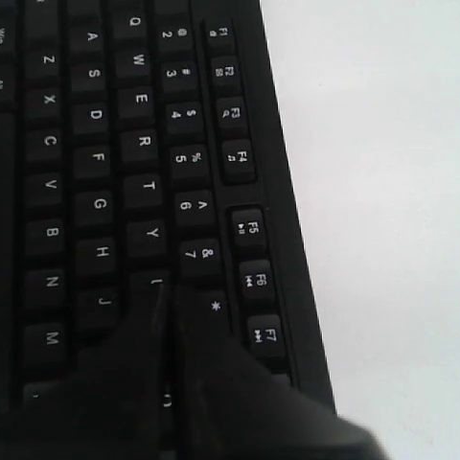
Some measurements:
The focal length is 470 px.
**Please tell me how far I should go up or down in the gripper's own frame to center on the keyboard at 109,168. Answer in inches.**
up 1.0

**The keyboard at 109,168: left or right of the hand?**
left

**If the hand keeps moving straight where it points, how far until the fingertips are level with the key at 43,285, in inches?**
2.0

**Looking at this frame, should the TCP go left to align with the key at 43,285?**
Yes

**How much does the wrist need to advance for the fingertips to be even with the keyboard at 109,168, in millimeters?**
76

